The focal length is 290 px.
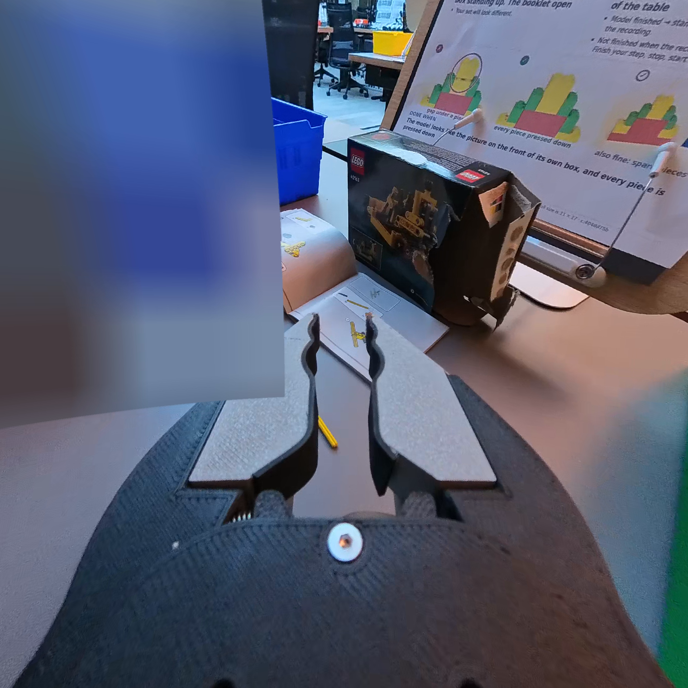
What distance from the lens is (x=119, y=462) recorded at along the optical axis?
0.620ft

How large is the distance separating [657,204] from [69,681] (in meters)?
0.344

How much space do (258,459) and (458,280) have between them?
24.7 cm

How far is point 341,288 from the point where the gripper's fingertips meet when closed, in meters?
0.158

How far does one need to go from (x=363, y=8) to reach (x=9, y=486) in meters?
7.320

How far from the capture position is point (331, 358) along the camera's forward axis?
0.252 m

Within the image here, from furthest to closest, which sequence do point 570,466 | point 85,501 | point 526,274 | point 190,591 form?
point 526,274
point 570,466
point 85,501
point 190,591

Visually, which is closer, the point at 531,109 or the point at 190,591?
the point at 190,591

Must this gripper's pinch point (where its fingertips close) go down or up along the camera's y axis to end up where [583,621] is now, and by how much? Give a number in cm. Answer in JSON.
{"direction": "down", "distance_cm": 5.4}

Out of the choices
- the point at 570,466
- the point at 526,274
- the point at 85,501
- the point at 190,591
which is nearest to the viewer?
the point at 190,591

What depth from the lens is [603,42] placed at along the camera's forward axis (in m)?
0.214

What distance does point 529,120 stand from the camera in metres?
0.248

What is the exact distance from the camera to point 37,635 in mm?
136

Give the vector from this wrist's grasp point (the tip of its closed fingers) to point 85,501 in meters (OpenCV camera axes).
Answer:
(-0.155, 0.109, 0.021)

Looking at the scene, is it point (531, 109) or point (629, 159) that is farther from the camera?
point (531, 109)

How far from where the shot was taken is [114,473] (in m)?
0.184

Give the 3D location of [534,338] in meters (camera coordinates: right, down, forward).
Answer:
(0.181, -0.006, 0.275)

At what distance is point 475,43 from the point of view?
0.265 metres

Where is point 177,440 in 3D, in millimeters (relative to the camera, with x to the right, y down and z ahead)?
(-41, 24, 72)

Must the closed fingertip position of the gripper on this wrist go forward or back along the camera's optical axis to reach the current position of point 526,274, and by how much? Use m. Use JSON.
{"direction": "forward", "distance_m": 0.186}

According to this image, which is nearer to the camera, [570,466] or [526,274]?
[570,466]

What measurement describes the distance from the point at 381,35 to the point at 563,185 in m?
2.504

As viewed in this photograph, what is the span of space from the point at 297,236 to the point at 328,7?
6.066 m

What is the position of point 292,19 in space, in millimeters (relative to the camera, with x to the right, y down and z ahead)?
(-205, -1285, 1144)

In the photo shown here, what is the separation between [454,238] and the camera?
0.767 feet

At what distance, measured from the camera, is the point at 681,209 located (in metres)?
0.201

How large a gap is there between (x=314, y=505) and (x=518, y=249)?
8.82 inches
